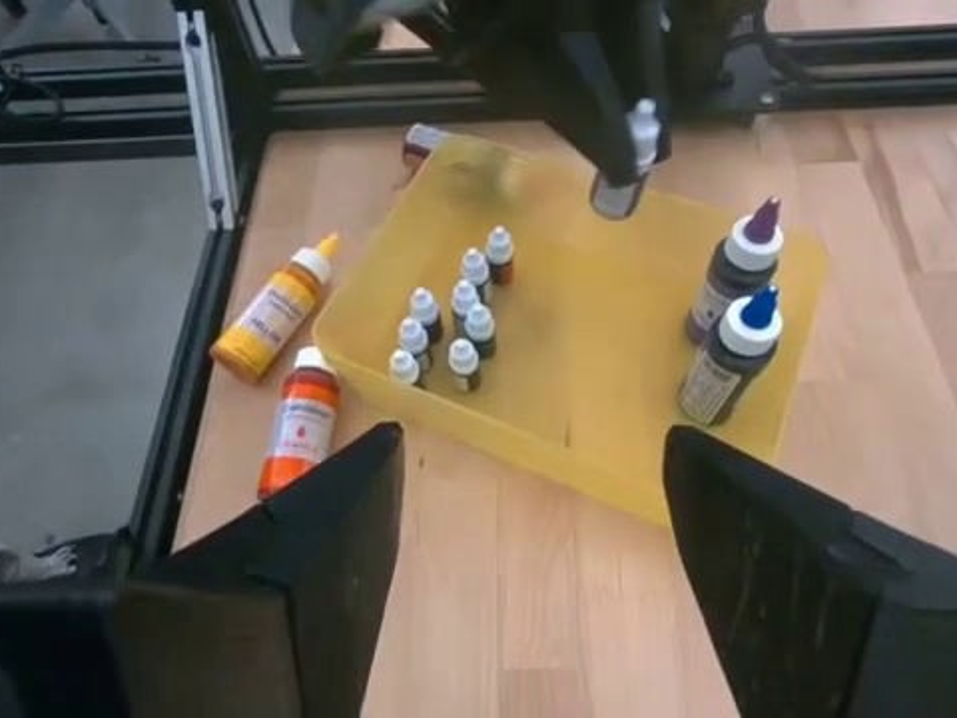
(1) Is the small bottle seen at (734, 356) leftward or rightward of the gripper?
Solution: Easy: right.
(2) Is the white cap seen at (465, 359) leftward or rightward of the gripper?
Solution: Easy: left.
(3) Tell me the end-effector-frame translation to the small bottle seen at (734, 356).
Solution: Move the gripper 11.9cm right, 5.9cm down and 21.0cm forward.
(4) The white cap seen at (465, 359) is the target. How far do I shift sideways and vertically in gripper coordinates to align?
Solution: The sideways and vertical offset from the gripper's axis to the white cap seen at (465, 359) is 1.9cm left and 8.1cm down.
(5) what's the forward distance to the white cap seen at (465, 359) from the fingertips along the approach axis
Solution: 26.2cm from the fingertips.
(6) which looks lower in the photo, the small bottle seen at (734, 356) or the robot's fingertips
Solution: In the photo, the robot's fingertips appear lower than the small bottle seen at (734, 356).
